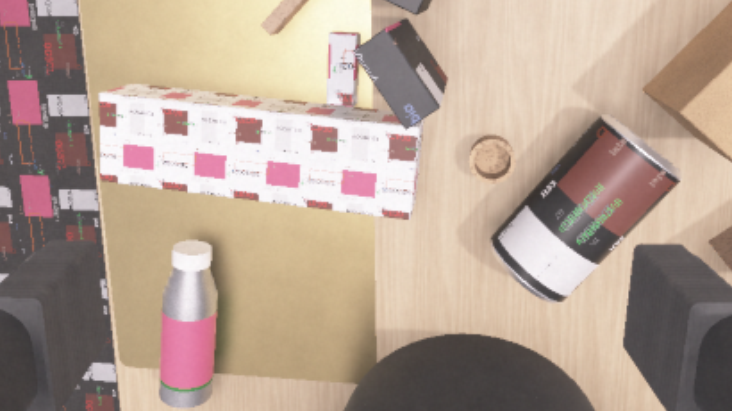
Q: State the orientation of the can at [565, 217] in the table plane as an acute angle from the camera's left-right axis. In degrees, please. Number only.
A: 53
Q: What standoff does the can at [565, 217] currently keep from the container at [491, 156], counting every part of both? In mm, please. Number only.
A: 18
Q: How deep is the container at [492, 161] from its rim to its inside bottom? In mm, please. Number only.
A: 15
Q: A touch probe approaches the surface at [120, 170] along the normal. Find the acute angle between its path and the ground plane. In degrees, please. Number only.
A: 90
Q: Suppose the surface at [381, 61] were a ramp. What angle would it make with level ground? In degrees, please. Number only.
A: 0
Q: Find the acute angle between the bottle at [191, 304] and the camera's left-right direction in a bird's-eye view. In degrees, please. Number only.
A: 84
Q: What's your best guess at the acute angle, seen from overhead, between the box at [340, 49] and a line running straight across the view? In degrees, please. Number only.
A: 87
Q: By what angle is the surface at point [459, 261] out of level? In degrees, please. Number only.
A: 0
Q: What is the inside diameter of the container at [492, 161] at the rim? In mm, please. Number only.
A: 26
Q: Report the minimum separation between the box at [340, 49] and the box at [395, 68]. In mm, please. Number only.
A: 15
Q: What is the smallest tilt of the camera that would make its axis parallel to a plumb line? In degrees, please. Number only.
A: 20
